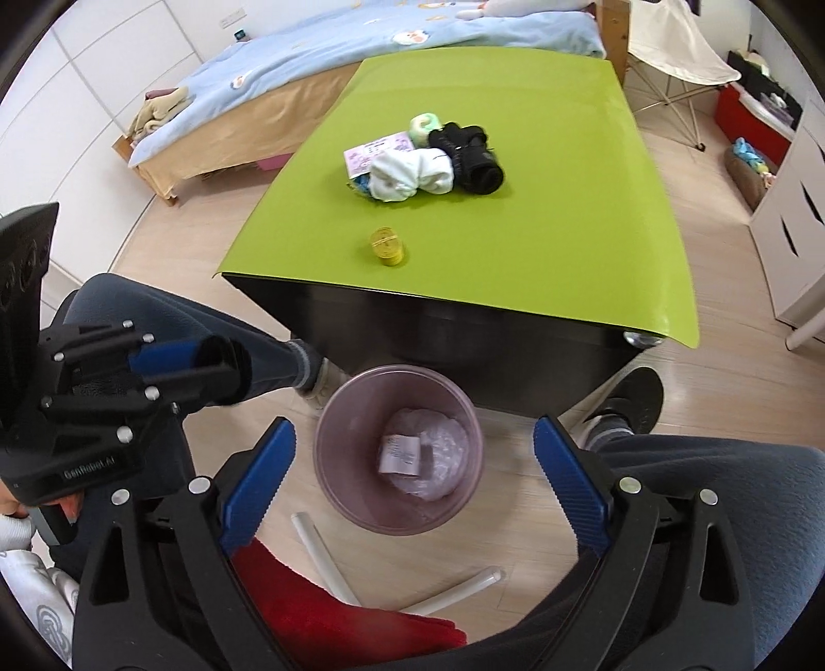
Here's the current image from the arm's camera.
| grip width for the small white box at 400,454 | 6.9 centimetres. |
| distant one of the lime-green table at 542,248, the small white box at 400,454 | The small white box. |
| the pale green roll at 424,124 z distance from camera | 25.6 centimetres. |
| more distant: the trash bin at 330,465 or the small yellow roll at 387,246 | The trash bin. |
